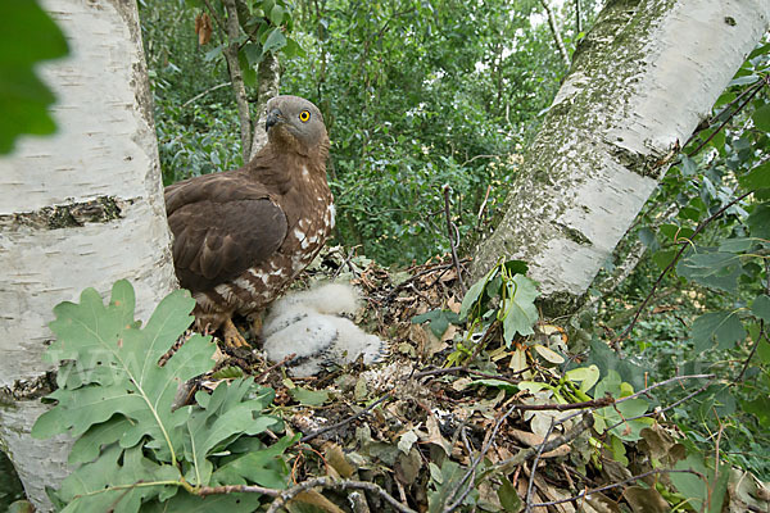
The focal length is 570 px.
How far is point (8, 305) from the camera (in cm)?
40.5
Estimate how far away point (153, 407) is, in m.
0.418
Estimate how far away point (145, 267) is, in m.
0.454
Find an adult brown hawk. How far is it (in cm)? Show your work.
Location: (253, 219)
Edges: (196, 322), (317, 109)
Size in pixels = √((317 - 196)² + (322 - 109)²) = 245 px
Actual size ≈ 37.0 cm
Depth = focal length · actual size / size in pixels = 570 · 37.0 / 245 = 86.1 cm
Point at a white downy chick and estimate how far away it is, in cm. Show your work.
Location: (318, 330)
Edges: (262, 327), (384, 344)
Size in pixels = √((384 - 262)² + (344 - 327)²) = 123 px
Actual size ≈ 17.3 cm
Depth = focal length · actual size / size in pixels = 570 · 17.3 / 123 = 80.2 cm
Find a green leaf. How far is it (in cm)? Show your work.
Location: (123, 367)
Edges: (77, 435), (180, 290)
Size in pixels = √((180 - 77)² + (435 - 290)²) = 178 px
Actual size ≈ 13.0 cm
Depth = focal length · actual size / size in pixels = 570 · 13.0 / 178 = 41.6 cm
